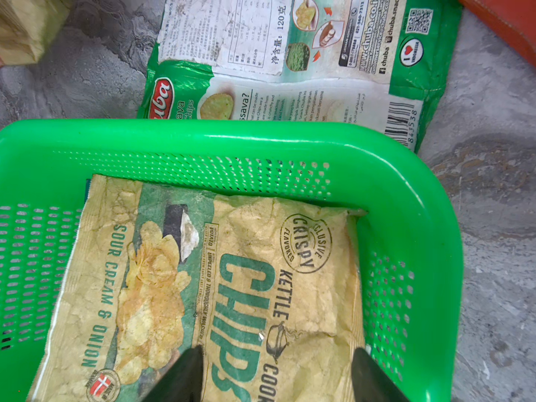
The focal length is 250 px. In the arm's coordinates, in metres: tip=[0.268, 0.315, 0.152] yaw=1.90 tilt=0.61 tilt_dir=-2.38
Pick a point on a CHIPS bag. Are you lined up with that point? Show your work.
CHIPS bag: at (193, 267)
Spot straight below the gripper: (313, 303)
Offset right in the picture: about -0.106 m
Offset up in the picture: about 0.020 m
Picture right, in the arm's axes = (cos(yaw), sin(yaw)) = (cos(1.90), sin(1.90)) = (-0.323, 0.946)
Picture up, in the arm's axes = (-sin(yaw), cos(yaw)) = (-0.946, -0.323)
Move = offset right * picture right + offset up * picture up = -0.106 * (-0.323, 0.946) + 0.020 * (-0.946, -0.323) = (0.015, -0.107) m
Goal = tip + move = (0.268, 0.315) + (0.015, -0.107) = (0.283, 0.208) m
Length of the move = sqrt(0.015^2 + (-0.107)^2) = 0.108 m
Lined up (within 0.02 m)? 0.108 >= 0.02, so no
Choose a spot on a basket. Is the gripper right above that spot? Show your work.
Basket: at (324, 164)
Spot straight below the gripper: (313, 303)
Offset right in the picture: about 0.013 m
Offset up in the picture: about 0.084 m
Picture right, in the arm's axes = (cos(yaw), sin(yaw)) = (cos(1.90), sin(1.90)) = (-0.323, 0.946)
Picture up, in the arm's axes = (-sin(yaw), cos(yaw)) = (-0.946, -0.323)
Move = offset right * picture right + offset up * picture up = 0.013 * (-0.323, 0.946) + 0.084 * (-0.946, -0.323) = (-0.084, -0.015) m
Goal = tip + move = (0.268, 0.315) + (-0.084, -0.015) = (0.184, 0.300) m
Length of the move = sqrt((-0.084)^2 + (-0.015)^2) = 0.085 m
Lined up (within 0.02 m)? 0.085 >= 0.02, so no
